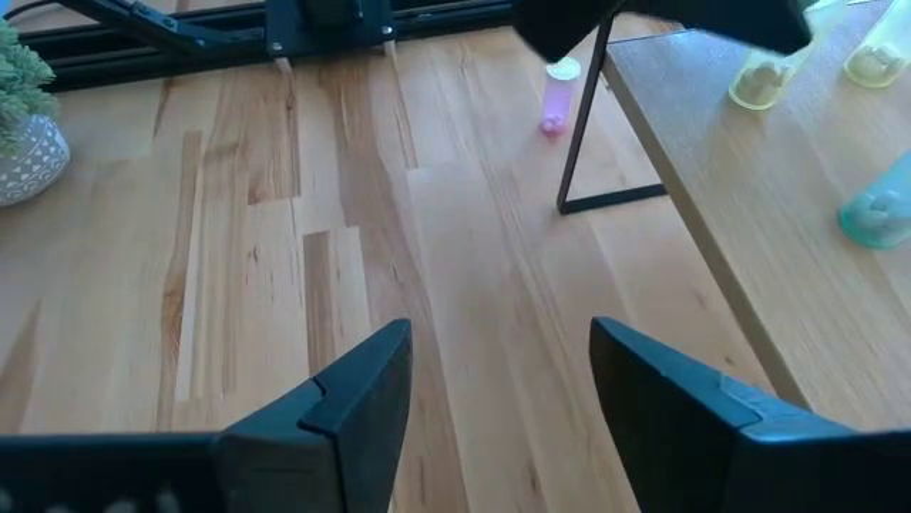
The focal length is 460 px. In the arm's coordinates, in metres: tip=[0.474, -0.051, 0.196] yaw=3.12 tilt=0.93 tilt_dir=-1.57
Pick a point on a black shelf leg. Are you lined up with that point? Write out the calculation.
Black shelf leg: pixel (580, 130)
Going straight down, the gripper lands at: (493, 469)
Error right in the image ≈ 0.057 m
Error up in the image ≈ 0.183 m
Image right, in the arm's axes = (cos(yaw), sin(yaw)) = (cos(3.12), sin(3.12)) = (-1.000, 0.022)
Image up, in the arm's axes = (-sin(yaw), cos(yaw)) = (-0.022, -1.000)
Move = error right * image right + error up * image up = 0.057 * (-1.000, 0.022) + 0.183 * (-0.022, -1.000) = (-0.061, -0.182) m
Goal = tip + move = (0.474, -0.051) + (-0.061, -0.182) = (0.413, -0.233) m
Distance to move = sqrt((-0.061)^2 + (-0.182)^2) = 0.192 m
Lined up (within 0.02 m)? 0.192 >= 0.02, so no
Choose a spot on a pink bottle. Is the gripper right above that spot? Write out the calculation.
Pink bottle: pixel (560, 97)
Going straight down, the gripper lands at: (493, 469)
Error right in the image ≈ 0.060 m
Error up in the image ≈ 0.269 m
Image right, in the arm's axes = (cos(yaw), sin(yaw)) = (cos(3.12), sin(3.12)) = (-1.000, 0.022)
Image up, in the arm's axes = (-sin(yaw), cos(yaw)) = (-0.022, -1.000)
Move = error right * image right + error up * image up = 0.060 * (-1.000, 0.022) + 0.269 * (-0.022, -1.000) = (-0.066, -0.268) m
Goal = tip + move = (0.474, -0.051) + (-0.066, -0.268) = (0.408, -0.319) m
Distance to move = sqrt((-0.066)^2 + (-0.268)^2) = 0.276 m
Lined up (within 0.02 m)? 0.276 >= 0.02, so no
